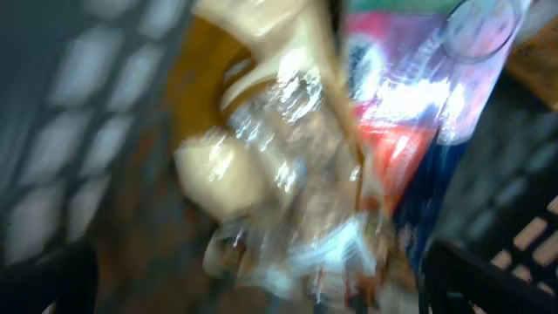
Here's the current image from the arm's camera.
[request] What's the camera's distance to the spot at pixel 532,220 (centimeters)?
[reply] 24.5
[request] In this picture, how far from the camera is the spot at pixel 479,263 (centimeters)?
[reply] 7.2
[request] How far apart are the spot at pixel 517,198 and the spot at pixel 511,197 in real space, point to point (centimeters)?
[reply] 0.5
